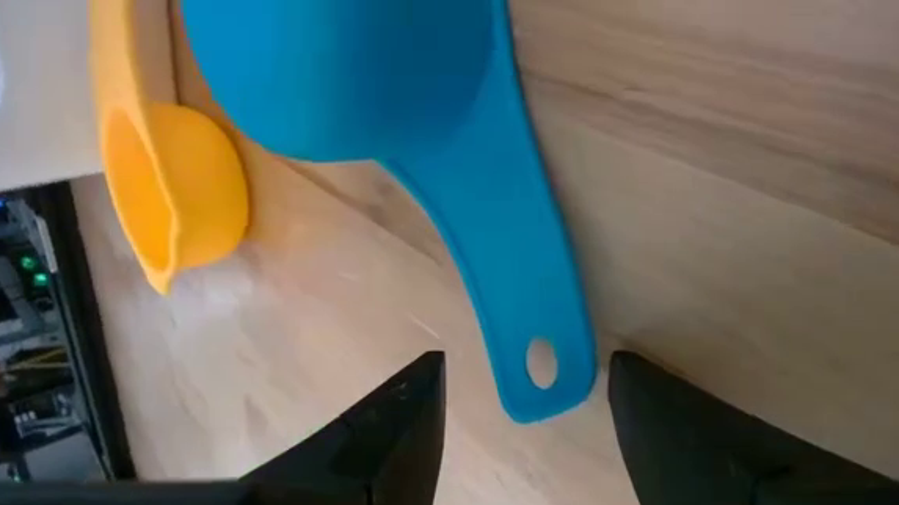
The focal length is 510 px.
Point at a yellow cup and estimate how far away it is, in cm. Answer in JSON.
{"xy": [168, 154], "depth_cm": 17.7}
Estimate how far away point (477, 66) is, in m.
0.106
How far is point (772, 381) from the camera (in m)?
0.092
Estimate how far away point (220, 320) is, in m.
0.270
